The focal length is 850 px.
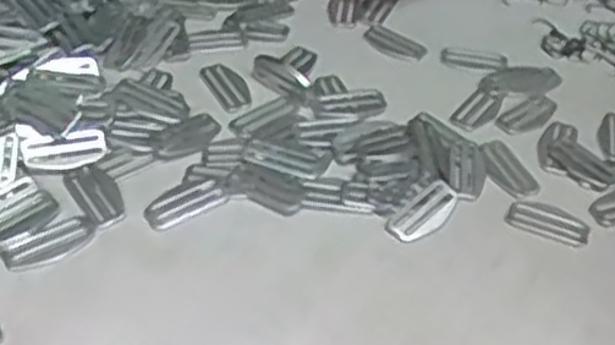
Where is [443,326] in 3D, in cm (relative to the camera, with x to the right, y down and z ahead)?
(9.0, 10.2, 56.0)

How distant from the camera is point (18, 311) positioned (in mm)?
540

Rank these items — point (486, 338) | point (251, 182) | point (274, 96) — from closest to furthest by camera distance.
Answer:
1. point (486, 338)
2. point (251, 182)
3. point (274, 96)

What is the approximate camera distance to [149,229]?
59.0 cm

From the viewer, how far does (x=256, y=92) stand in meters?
0.70

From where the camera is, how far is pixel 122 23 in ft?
2.42

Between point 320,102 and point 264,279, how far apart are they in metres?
0.18

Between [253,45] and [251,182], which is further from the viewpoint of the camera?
[253,45]

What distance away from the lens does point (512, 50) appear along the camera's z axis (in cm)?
76.2

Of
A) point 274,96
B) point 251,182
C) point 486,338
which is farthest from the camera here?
point 274,96

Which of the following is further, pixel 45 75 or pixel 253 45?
pixel 253 45

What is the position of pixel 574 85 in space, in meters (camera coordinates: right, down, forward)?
(0.231, -0.076, 0.721)

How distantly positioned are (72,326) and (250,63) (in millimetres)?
285

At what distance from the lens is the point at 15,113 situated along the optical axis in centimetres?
63.9

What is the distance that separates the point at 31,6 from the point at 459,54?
0.37 metres

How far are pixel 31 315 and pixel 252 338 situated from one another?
138 millimetres

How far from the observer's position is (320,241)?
0.60m

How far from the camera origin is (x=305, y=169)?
63.6cm

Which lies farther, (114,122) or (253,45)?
(253,45)

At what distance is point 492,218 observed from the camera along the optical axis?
2.017 feet

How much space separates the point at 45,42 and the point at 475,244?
0.39 metres

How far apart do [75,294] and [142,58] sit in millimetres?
248

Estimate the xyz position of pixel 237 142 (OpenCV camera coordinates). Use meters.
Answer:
(-0.053, -0.023, 0.651)
